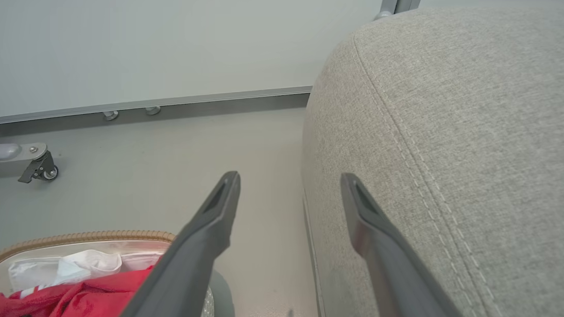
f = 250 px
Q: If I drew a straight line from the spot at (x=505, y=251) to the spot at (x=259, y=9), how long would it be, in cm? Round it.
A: The distance of the spot at (x=505, y=251) from the spot at (x=259, y=9) is about 50 cm.
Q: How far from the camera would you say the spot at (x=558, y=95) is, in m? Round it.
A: The spot at (x=558, y=95) sits 0.14 m from the camera.
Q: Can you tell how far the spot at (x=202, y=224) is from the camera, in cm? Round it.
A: Looking through the camera, the spot at (x=202, y=224) is about 8 cm away.
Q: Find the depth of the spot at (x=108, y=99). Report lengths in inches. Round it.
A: The camera sees the spot at (x=108, y=99) at a depth of 23 in.
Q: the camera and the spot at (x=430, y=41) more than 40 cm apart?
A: No
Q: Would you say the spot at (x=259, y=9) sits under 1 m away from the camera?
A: Yes
